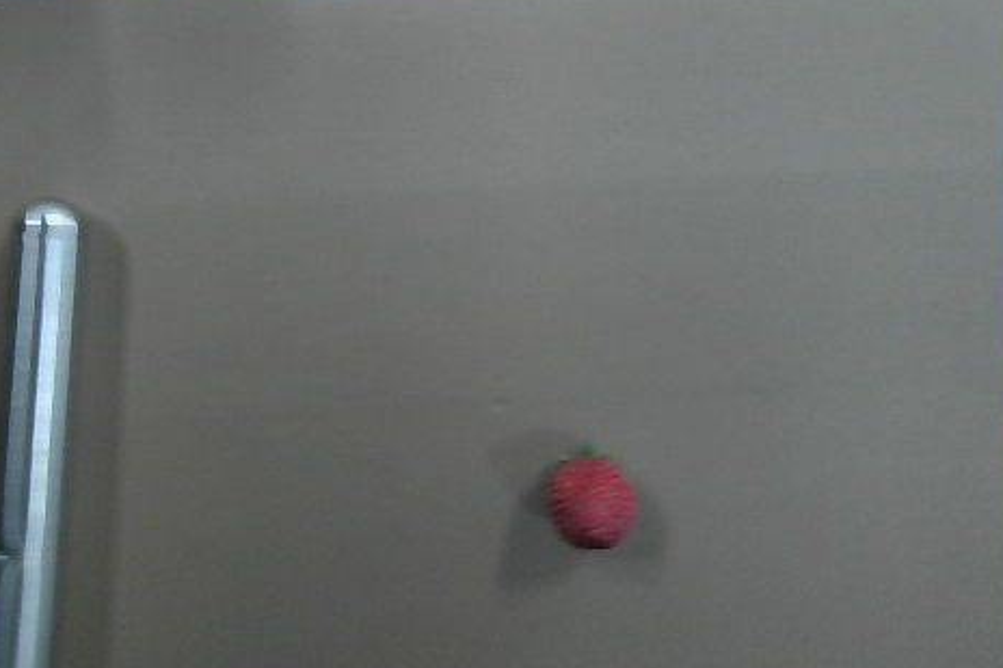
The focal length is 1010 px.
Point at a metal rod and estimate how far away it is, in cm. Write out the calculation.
Position in the image: (29, 524)
Edges: (8, 451), (64, 455)
Span in the image = √((64 − 8)² + (455 − 451)²) = 56 px
Actual span ≈ 1.8 cm
Distance = focal length × actual span ÷ span in the image = 1010 × 1.8 ÷ 56 = 32.5 cm
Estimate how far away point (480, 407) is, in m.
0.357
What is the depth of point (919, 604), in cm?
36.1
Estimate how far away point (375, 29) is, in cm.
35.5
